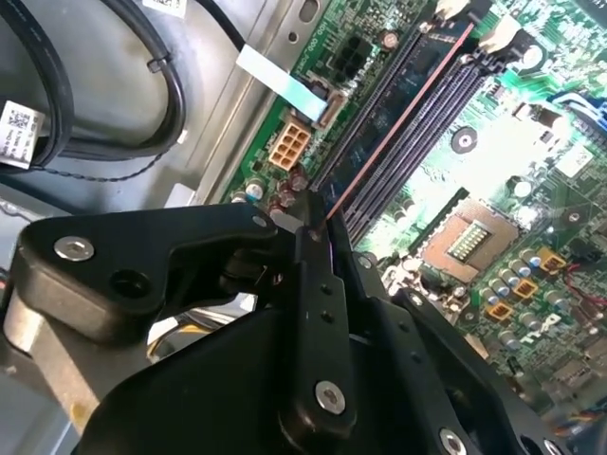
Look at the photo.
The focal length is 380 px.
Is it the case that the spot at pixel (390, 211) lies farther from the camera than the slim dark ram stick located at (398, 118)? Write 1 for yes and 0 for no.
1
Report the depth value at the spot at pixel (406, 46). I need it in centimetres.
14.0 cm
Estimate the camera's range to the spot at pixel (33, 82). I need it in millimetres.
160 mm
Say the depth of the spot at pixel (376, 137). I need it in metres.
0.158 m
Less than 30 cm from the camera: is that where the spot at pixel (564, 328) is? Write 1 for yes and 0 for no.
1
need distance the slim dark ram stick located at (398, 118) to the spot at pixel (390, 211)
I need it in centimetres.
4.7 cm
